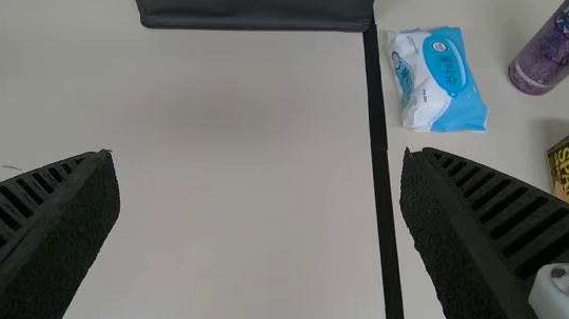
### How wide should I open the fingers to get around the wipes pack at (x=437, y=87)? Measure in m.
0.082 m wide.

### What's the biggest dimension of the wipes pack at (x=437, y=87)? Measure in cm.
Maybe 11.6 cm.

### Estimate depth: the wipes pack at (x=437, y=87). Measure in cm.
Depth: 44.0 cm.

